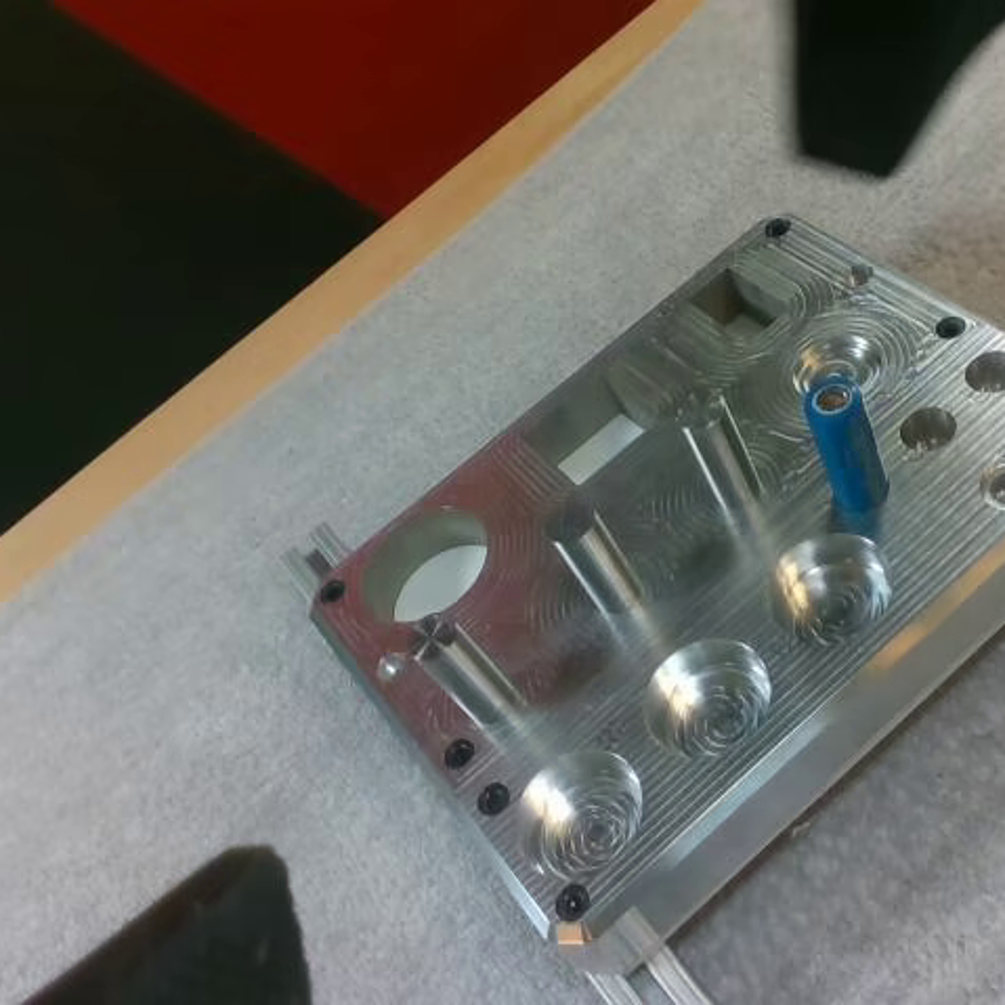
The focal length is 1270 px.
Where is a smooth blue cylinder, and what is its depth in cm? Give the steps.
Location: (834, 405)
Opposite edges: (819, 454), (873, 437)
Size in pixels = √((873 - 819)² + (454 - 437)²) = 57 px
Real size ≈ 1.7 cm
Depth = focal length · real size / size in pixels = 1270 · 1.7 / 57 = 37.9 cm
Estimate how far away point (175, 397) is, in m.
0.675
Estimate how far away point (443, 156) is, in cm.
107.3
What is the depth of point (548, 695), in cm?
41.3
